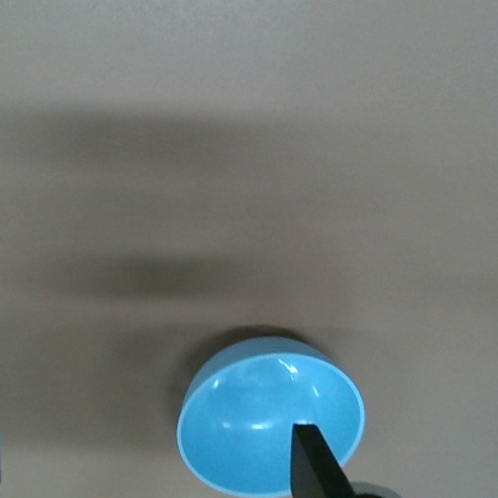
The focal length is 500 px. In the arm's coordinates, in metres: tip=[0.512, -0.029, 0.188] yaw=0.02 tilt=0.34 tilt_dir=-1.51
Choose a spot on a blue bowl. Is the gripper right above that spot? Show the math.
Blue bowl: at (267, 384)
Spot straight below the gripper: (158, 218)
Error right in the image ~ 0.081 m
Error up in the image ~ -0.138 m
Image right, in the arm's axes = (cos(yaw), sin(yaw)) = (cos(0.02), sin(0.02)) = (1.000, 0.020)
Image up, in the arm's axes = (-sin(yaw), cos(yaw)) = (-0.020, 1.000)
Move = error right * image right + error up * image up = 0.081 * (1.000, 0.020) + (-0.138) * (-0.020, 1.000) = (0.084, -0.136) m
Goal = tip + move = (0.512, -0.029) + (0.084, -0.136) = (0.596, -0.165) m
Distance to move = sqrt(0.084**2 + (-0.136)**2) = 0.160 m
Lined up (within 0.02 m)? 0.160 >= 0.02, so no
